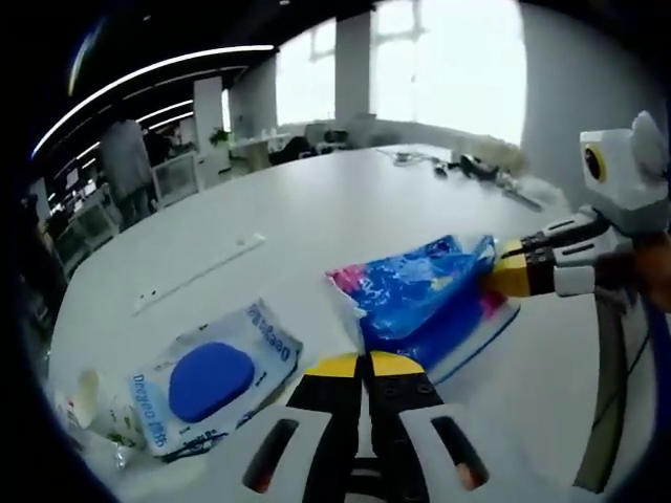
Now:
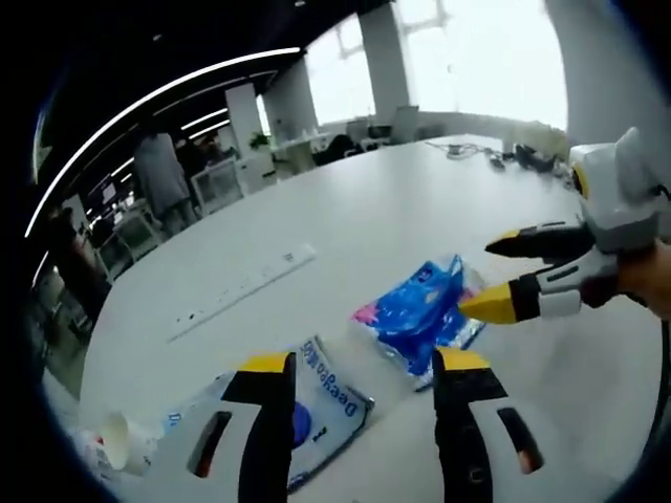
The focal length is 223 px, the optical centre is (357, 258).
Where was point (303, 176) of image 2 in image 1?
[260, 173]
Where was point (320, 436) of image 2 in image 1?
[261, 381]
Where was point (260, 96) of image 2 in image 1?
[226, 91]
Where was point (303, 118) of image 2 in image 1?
[264, 117]
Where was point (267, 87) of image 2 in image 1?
[235, 82]
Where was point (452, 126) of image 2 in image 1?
[405, 135]
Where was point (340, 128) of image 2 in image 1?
[298, 130]
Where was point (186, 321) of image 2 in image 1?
[148, 297]
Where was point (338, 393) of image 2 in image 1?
[275, 341]
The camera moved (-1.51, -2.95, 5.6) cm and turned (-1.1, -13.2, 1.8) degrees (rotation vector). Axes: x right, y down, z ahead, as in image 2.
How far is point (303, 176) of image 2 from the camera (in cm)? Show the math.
In image 1: (260, 173)
Lens distortion: too large to triangulate
Depth ≈ 81.7 cm
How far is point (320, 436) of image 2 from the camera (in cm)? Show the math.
In image 1: (261, 381)
Lens distortion: too large to triangulate
Depth ≈ 13.4 cm
